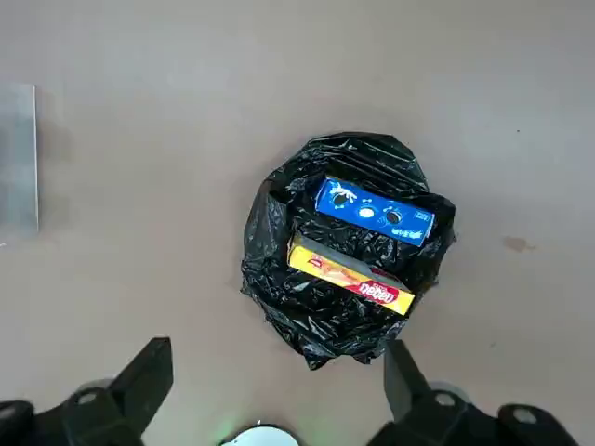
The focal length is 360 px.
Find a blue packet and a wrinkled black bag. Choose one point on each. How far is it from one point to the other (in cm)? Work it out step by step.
Blue packet: pixel (341, 200), depth ≈ 53.0 cm
Wrinkled black bag: pixel (325, 321), depth ≈ 62.0 cm
Gap in the image plane ≈ 20.1 cm
Depth gap = 62.0 − 53.0 = 9.0 cm
Straight-line distance = √(gap in the image plane² + depth gap²) = √(20.1² + 9.0²) = 22.0 cm
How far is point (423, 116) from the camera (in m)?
0.563
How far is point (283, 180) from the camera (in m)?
0.527
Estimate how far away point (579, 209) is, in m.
0.615
